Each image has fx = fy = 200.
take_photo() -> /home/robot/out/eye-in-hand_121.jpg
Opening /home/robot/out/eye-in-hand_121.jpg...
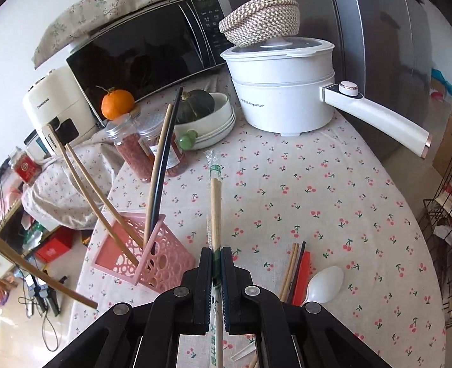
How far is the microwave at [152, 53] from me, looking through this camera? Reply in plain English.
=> That's 418mm.
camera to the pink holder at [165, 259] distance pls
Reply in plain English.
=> Roughly 192mm.
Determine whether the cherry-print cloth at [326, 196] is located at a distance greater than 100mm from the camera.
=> yes
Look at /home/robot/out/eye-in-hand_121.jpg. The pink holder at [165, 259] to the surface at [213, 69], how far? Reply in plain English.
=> It comes to 592mm.
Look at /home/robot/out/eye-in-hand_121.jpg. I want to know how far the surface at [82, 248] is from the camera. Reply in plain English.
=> It's about 749mm away.
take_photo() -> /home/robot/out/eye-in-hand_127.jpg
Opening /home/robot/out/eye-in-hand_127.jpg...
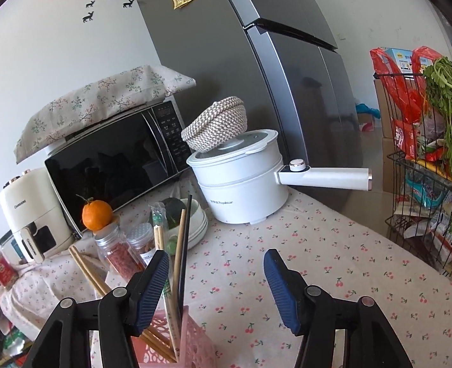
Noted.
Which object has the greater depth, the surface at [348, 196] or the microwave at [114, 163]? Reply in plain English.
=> I'd go with the surface at [348, 196].
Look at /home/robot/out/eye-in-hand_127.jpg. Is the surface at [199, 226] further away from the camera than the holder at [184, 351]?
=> yes
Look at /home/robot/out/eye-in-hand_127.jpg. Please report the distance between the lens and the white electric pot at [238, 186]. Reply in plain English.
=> Close to 411mm.
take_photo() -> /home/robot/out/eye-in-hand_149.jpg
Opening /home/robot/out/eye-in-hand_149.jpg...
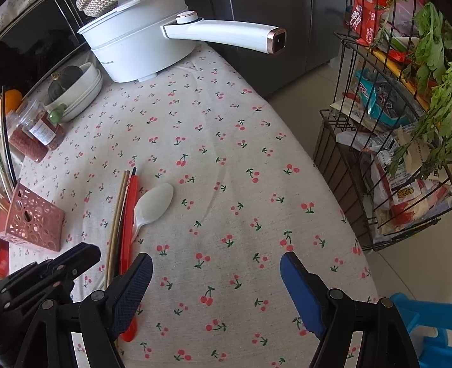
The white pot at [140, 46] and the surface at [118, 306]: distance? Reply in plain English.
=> Around 384mm, point to point.
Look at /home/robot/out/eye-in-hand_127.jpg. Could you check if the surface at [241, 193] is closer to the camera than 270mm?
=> no
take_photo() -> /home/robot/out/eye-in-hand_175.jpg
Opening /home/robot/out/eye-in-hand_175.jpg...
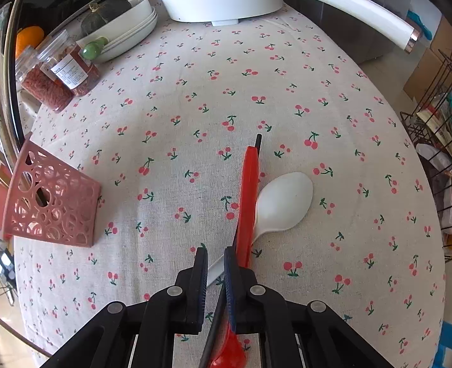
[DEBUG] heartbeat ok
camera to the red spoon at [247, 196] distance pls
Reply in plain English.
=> Somewhere near 133mm.
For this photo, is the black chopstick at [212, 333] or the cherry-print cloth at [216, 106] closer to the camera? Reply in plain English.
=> Closer: the black chopstick
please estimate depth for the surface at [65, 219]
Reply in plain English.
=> Close to 122mm.
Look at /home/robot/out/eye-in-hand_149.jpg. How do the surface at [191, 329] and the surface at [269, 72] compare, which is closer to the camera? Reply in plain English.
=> Going with the surface at [191, 329].
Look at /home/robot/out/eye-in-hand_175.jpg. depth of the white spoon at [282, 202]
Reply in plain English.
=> That's 130mm.
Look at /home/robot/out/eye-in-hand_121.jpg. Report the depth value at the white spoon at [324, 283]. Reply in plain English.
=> The depth is 175mm.
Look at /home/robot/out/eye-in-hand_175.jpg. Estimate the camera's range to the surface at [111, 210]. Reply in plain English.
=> Somewhere near 160mm.
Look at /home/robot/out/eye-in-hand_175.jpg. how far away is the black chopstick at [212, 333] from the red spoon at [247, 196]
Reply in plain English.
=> Around 102mm, point to point.
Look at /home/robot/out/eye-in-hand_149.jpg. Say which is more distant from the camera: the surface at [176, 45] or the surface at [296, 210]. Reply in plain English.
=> The surface at [176, 45], I'd say.
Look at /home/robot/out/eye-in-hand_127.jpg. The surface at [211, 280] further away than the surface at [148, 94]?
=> no
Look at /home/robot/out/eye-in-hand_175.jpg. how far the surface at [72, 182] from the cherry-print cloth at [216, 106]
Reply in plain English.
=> About 151mm, straight-line.
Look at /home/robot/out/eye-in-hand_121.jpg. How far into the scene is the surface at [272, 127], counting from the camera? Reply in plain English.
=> The depth is 375mm.
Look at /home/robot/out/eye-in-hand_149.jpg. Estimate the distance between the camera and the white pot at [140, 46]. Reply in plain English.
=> That's 267mm.
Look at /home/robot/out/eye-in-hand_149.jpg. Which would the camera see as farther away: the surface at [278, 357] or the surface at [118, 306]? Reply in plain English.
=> Probably the surface at [278, 357].
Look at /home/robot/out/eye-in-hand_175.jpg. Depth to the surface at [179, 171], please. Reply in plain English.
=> About 163mm from the camera.
